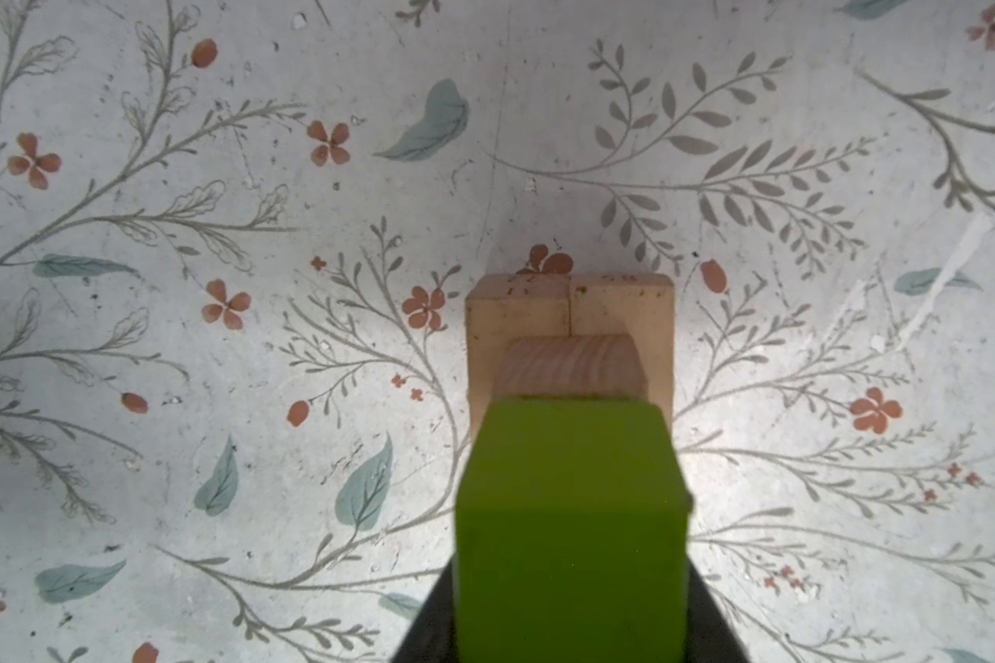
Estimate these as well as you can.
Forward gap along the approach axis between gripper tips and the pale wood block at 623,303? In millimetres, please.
45 millimetres
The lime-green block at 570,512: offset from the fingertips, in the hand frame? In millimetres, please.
1 millimetre right, then 35 millimetres up, then 17 millimetres back
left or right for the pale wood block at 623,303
right
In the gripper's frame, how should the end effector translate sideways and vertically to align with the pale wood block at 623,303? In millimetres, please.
13 millimetres right, then 27 millimetres up
